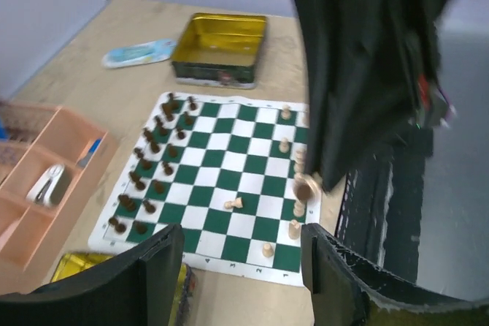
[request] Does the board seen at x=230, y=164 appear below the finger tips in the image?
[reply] no
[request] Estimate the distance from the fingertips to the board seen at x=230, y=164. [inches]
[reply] 15.1
